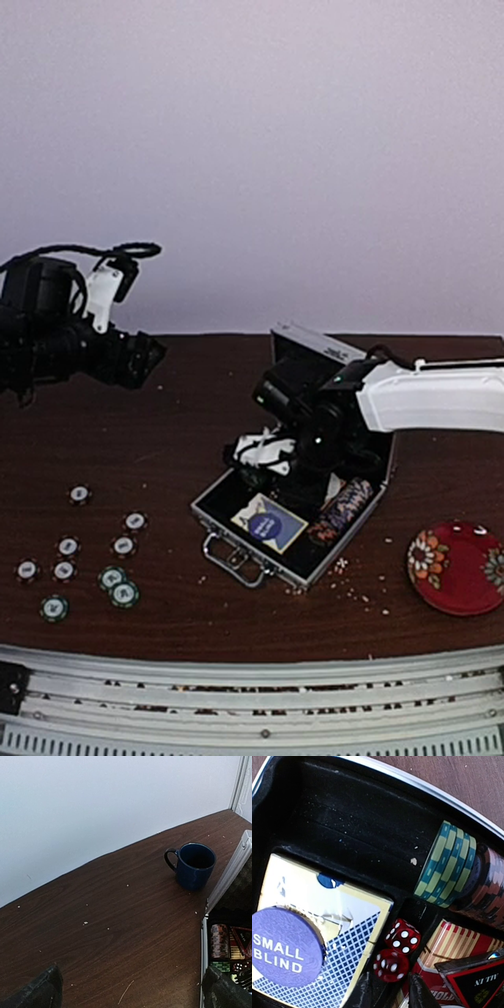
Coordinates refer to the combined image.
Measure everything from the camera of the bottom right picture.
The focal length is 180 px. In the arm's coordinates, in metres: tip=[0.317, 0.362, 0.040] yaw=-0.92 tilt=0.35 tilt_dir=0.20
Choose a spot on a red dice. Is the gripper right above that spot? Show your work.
Red dice: pixel (401, 937)
Where the gripper would land: (390, 978)
Offset right in the picture ≈ 0.007 m
Offset up in the picture ≈ 0.025 m
Picture right, in the arm's axes = (cos(yaw), sin(yaw)) = (cos(-0.92), sin(-0.92)) = (0.606, -0.796)
Picture up, in the arm's axes = (-sin(yaw), cos(yaw)) = (0.796, 0.606)
Move = offset right × picture right + offset up × picture up = 0.007 × (0.606, -0.796) + 0.025 × (0.796, 0.606) = (0.024, 0.010) m
Target = tip + move = (0.317, 0.362) + (0.024, 0.010) = (0.341, 0.372) m
Distance to move = √(0.024² + 0.010²) = 0.026 m
Lined up (within 0.02 m)? 0.026 ≥ 0.02, so no
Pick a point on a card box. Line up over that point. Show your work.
Card box: pixel (359, 933)
Where the gripper would land: (390, 978)
Offset right in the picture ≈ -0.016 m
Offset up in the picture ≈ 0.031 m
Picture right, in the arm's axes = (cos(yaw), sin(yaw)) = (cos(-0.92), sin(-0.92)) = (0.606, -0.796)
Picture up, in the arm's axes = (-sin(yaw), cos(yaw)) = (0.796, 0.606)
Move = offset right × picture right + offset up × picture up = -0.016 × (0.606, -0.796) + 0.031 × (0.796, 0.606) = (0.015, 0.032) m
Target = tip + move = (0.317, 0.362) + (0.015, 0.032) = (0.332, 0.394) m
Distance to move = √(0.015² + 0.032²) = 0.035 m
Lined up before the move (within 0.02 m)? 0.035 ≥ 0.02, so no
